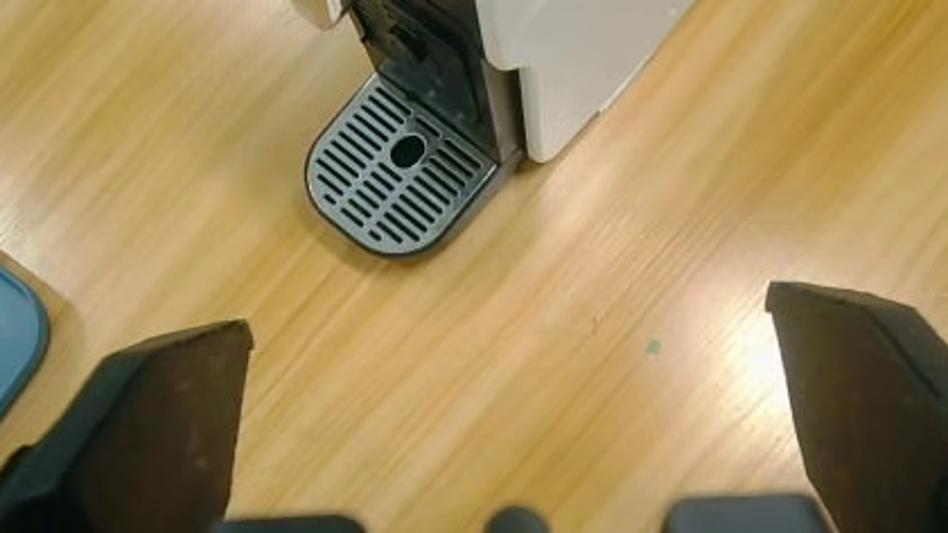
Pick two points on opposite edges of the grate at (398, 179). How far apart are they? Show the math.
Physical span ≈ 8.3 cm
Endpoints: (332, 125), (454, 225)
Span in the image = √((454 − 332)² + (225 − 125)²) = 158 px
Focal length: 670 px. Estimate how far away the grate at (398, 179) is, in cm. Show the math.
Distance from the camera = focal length × physical span / span in the image = 670 × 8.3 / 158 = 35.2 cm
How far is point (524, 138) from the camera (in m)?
0.33
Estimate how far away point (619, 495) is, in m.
0.33
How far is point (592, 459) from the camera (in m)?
0.33
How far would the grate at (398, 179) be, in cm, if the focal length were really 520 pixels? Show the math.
Distance from the camera = focal length × physical span / span in the image = 520 × 8.3 / 158 = 27.3 cm
